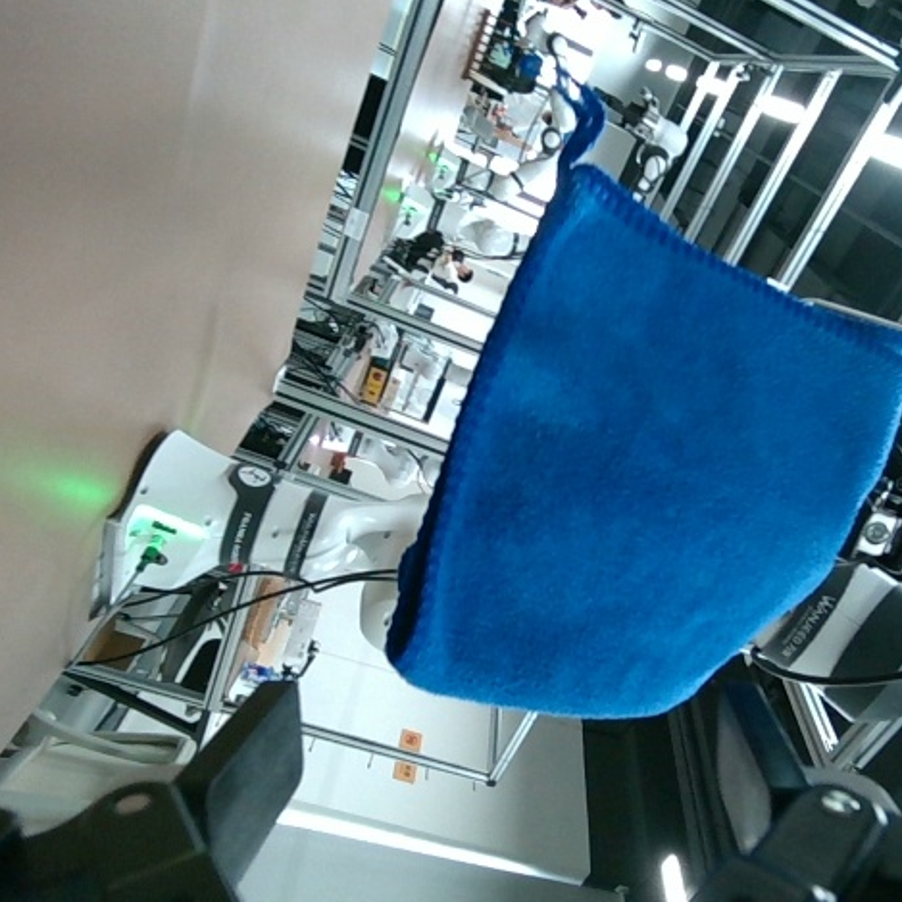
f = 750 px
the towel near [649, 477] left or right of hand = right
